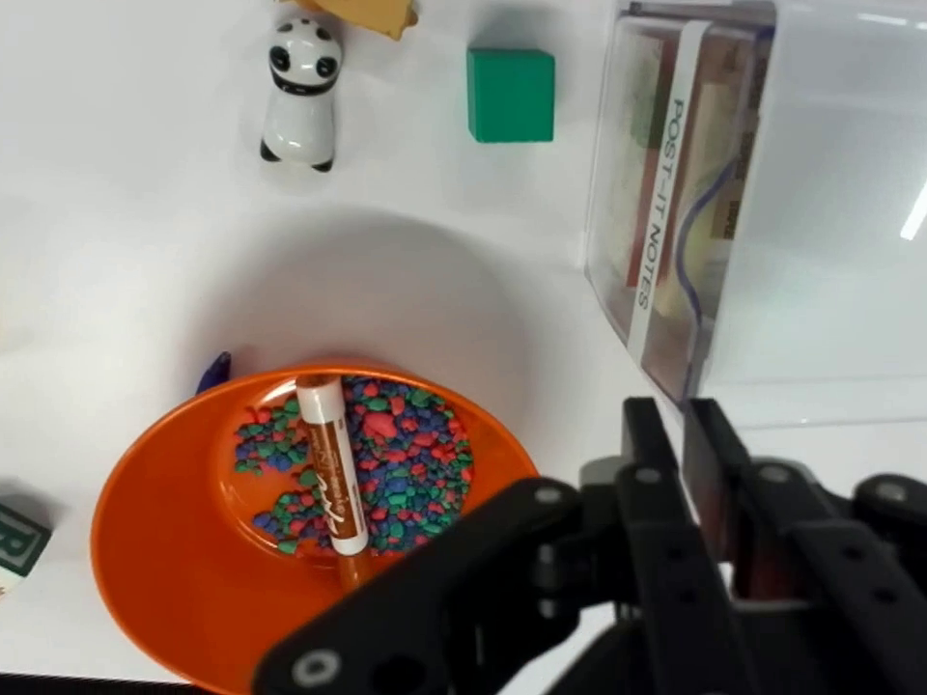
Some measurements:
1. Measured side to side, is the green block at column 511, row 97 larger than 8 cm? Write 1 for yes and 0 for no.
0
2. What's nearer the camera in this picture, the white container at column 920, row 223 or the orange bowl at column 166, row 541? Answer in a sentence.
From the camera's viewpoint, the closer of the white container at column 920, row 223 and the orange bowl at column 166, row 541 is the white container.
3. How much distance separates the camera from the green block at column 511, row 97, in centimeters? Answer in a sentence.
The distance from the camera to the green block at column 511, row 97 is 26.1 cm.
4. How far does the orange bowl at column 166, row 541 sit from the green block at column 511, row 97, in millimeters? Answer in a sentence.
The distance of the green block at column 511, row 97 from the orange bowl at column 166, row 541 is about 237 mm.
